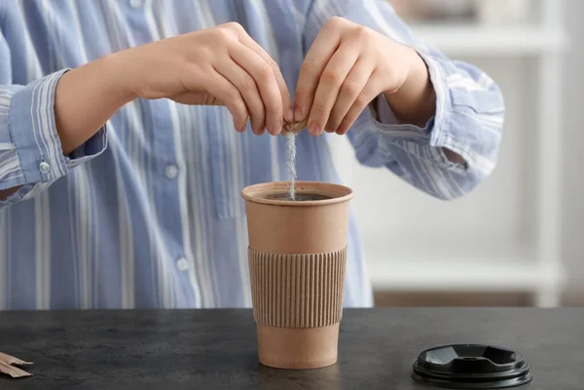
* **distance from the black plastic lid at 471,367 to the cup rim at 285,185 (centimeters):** 22
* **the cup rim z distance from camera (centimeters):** 114
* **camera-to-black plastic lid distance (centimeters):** 106
